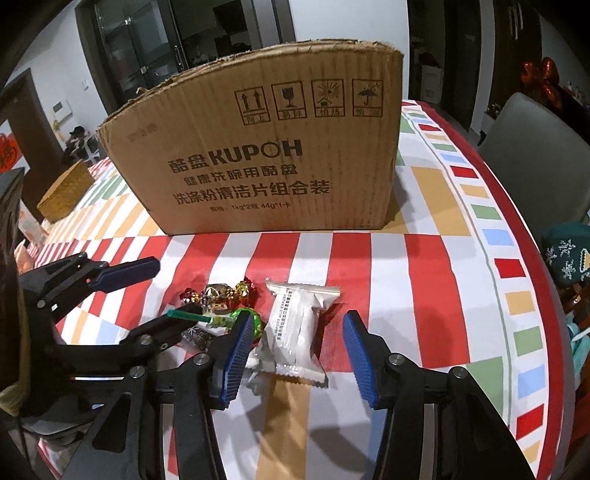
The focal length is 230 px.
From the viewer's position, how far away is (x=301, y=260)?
187mm

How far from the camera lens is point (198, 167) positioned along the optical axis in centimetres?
14.8

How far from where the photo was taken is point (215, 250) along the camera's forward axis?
207 mm

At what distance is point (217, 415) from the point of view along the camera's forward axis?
0.121 m

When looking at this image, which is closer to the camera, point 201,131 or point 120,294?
point 201,131

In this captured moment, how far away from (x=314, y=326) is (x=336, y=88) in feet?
0.447

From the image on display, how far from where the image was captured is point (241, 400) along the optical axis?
0.418 ft

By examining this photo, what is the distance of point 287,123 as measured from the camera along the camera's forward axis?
0.117 metres

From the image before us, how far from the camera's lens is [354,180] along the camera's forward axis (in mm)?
149

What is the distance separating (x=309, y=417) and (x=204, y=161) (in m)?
0.186

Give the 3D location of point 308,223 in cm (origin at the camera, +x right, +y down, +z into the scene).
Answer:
(0.8, -2.6, 19.4)

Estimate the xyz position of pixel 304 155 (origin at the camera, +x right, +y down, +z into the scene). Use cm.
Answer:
(0.4, -6.3, 13.6)

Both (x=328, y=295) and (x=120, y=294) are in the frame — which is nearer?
(x=328, y=295)

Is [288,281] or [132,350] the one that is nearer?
[132,350]

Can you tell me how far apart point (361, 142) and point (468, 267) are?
140 mm

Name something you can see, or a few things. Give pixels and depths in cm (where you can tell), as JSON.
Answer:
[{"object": "foil candy", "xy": [221, 294], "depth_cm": 16.0}, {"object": "woven basket", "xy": [66, 192]}, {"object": "tall cardboard box", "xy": [266, 148], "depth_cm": 13.3}, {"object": "grey chair", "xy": [535, 155]}, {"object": "table", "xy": [424, 266], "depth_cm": 16.6}, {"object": "white snack packet", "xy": [295, 336], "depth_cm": 12.6}]

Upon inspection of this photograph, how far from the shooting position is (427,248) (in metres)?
0.175

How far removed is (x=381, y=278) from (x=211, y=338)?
133 millimetres
